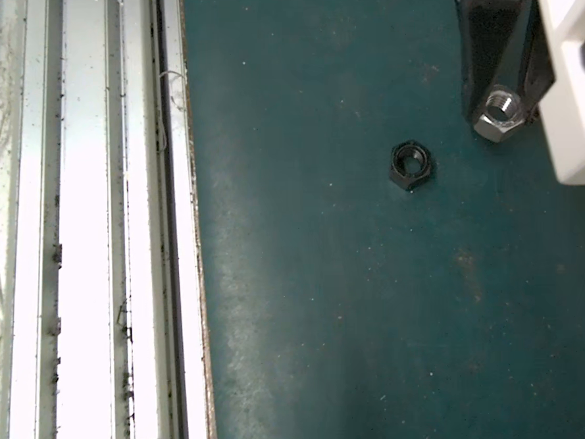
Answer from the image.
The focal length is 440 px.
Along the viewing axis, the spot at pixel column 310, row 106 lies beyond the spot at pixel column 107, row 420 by 4.0 cm.
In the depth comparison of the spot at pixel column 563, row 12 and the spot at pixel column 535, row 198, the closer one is the spot at pixel column 563, row 12.
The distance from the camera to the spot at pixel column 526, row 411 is 19.3 cm.
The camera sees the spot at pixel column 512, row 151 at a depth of 23.2 cm.
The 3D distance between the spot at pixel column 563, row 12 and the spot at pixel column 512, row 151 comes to 13.5 cm.
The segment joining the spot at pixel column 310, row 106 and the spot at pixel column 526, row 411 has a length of 18.4 cm.
